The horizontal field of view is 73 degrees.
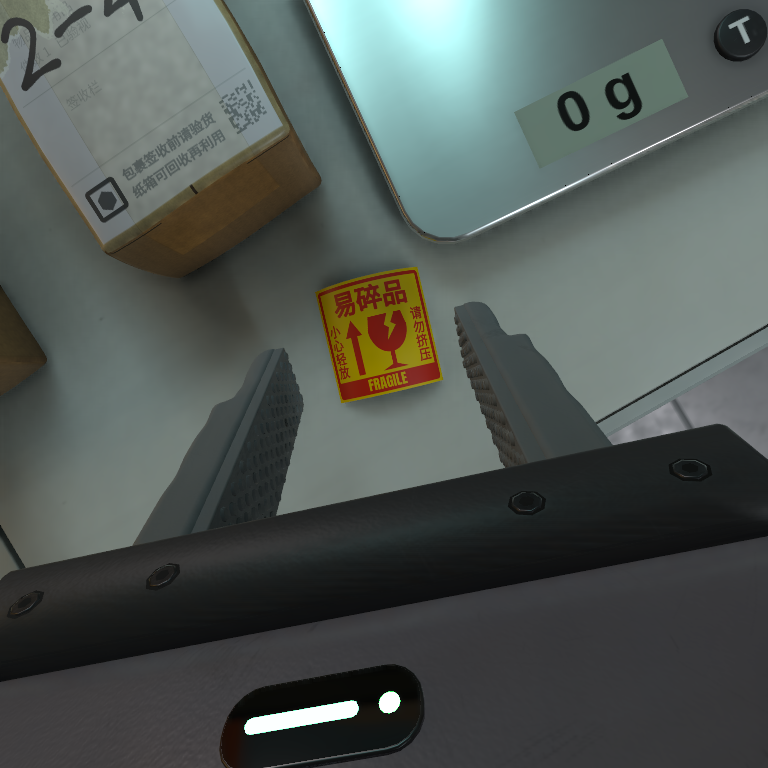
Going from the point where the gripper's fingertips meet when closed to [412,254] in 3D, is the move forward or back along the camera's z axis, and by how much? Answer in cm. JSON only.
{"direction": "forward", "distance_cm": 3.9}

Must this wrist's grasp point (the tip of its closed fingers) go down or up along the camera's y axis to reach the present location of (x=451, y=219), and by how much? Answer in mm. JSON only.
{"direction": "up", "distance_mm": 55}

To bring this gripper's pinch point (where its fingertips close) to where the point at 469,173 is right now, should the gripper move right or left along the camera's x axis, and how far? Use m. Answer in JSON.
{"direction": "right", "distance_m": 0.036}

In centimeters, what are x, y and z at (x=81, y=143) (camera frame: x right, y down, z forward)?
(-10.2, -8.1, 17.5)

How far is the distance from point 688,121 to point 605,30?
4.7 cm

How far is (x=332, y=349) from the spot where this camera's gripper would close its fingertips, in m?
0.05

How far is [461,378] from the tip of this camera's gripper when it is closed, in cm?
5.4

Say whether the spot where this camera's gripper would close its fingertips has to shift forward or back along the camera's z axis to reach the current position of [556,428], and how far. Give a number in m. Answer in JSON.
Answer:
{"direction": "back", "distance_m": 0.087}

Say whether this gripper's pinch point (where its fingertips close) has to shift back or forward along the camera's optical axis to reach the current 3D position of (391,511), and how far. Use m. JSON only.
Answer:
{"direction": "back", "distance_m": 0.113}

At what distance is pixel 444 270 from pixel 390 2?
0.10 meters

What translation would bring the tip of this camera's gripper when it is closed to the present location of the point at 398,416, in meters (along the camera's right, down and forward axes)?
(0.009, 0.024, 0.042)

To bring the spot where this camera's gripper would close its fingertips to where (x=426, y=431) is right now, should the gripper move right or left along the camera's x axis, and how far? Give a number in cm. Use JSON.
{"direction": "right", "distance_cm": 2.1}

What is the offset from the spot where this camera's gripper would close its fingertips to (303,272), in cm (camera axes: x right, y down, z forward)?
(-3.2, -3.9, 4.3)

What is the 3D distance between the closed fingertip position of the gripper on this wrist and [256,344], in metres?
0.07

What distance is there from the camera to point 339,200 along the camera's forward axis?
22.6cm

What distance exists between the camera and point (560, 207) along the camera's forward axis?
21.9 centimetres

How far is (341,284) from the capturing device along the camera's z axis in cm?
22.0

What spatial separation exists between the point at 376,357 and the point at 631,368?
10.7 cm

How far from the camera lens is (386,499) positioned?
0.247 feet

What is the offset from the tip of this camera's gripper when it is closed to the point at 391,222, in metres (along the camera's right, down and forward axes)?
(0.006, -0.060, 0.039)
